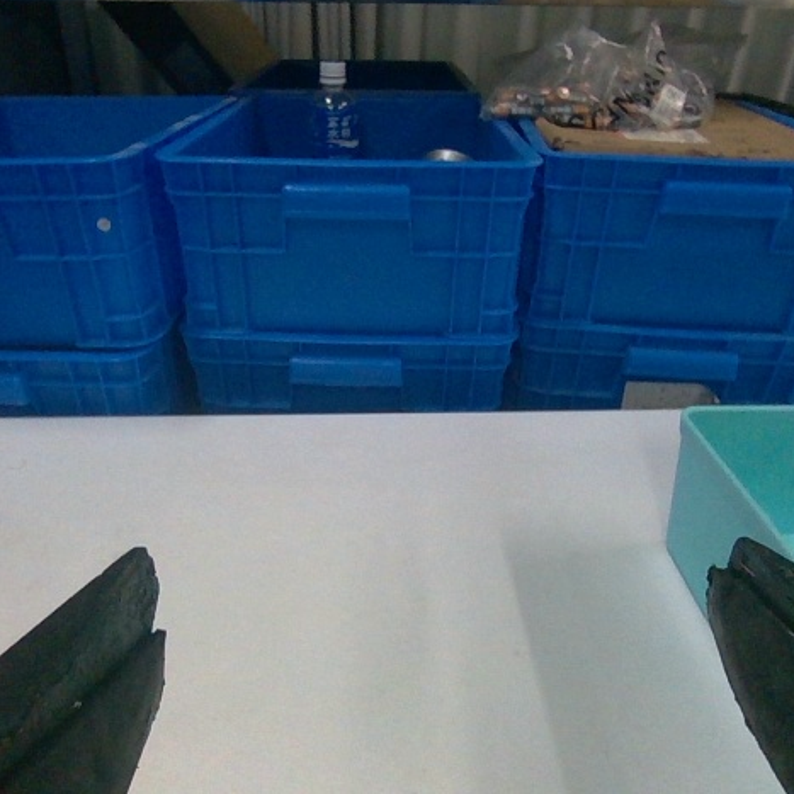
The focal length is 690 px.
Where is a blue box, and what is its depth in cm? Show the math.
Location: (388, 242)
Opposite edges: (179, 214), (522, 214)
Apparent size = 522 - 179 = 343 px
Real size ≈ 28.9 cm
Distance = focal length × real size / apparent size = 690 × 28.9 / 343 = 58.1 cm
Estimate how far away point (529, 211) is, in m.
0.638
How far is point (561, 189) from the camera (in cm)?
60.2
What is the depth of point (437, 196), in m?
0.564
